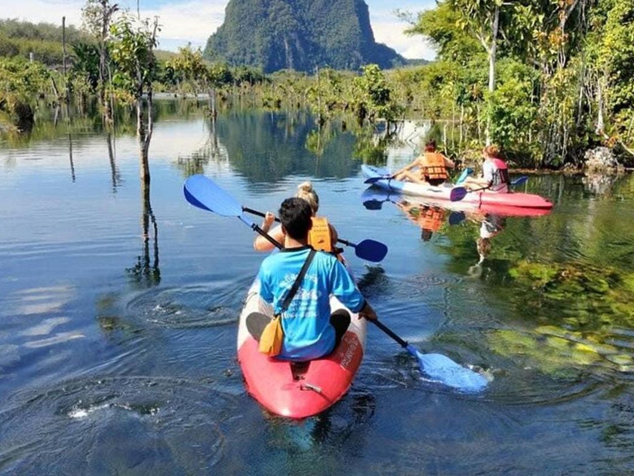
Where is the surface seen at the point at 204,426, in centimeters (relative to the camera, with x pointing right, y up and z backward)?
(-81, -135, -463)

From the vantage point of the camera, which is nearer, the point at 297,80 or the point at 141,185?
the point at 141,185

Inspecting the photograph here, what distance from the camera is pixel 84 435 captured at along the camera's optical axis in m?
4.47

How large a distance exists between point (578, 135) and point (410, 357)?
1832 centimetres

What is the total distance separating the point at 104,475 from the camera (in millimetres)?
4060

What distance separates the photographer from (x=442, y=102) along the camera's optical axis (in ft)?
121

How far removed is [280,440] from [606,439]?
7.68 feet

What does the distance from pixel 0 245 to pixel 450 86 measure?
1862 centimetres

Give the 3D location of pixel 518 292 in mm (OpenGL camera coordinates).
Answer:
(2527, -682, -8045)

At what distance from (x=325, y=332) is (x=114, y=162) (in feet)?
55.9

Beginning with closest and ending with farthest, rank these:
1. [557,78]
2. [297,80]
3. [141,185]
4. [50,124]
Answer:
1. [141,185]
2. [557,78]
3. [50,124]
4. [297,80]

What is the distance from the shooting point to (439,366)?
17.9 feet

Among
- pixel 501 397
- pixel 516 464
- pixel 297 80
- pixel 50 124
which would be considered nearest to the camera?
pixel 516 464

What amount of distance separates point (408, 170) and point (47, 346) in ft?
39.3

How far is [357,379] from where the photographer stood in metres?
5.45

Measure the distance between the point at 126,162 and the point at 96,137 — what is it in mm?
9359

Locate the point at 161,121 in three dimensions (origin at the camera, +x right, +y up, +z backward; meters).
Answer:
(-10.45, 7.87, -43.39)

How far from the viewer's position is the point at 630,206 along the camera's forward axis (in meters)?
14.4

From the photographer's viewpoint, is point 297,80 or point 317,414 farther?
point 297,80

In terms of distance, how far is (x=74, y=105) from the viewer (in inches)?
2317

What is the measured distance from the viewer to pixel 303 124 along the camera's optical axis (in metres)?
44.6

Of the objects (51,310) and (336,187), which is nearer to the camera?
(51,310)

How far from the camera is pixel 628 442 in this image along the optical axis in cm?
456
